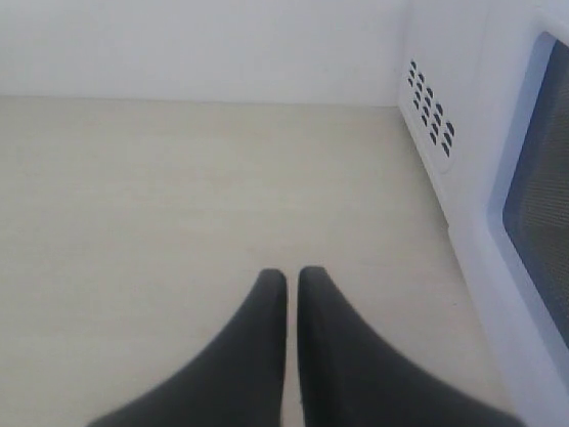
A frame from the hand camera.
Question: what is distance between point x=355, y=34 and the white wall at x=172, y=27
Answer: 210 millimeters

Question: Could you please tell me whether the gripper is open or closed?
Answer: Almost fully closed.

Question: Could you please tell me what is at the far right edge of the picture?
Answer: It is a dark grey panel with a bluish rounded border, set into a white structure.

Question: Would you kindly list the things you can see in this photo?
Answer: I can see two dark gripper fingers, a plain beige surface, a white wall at the back, and a white structure with small holes and a dark grey panel.

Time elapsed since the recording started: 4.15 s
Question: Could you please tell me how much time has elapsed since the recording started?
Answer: 4.15 seconds have elapsed since the recording started.

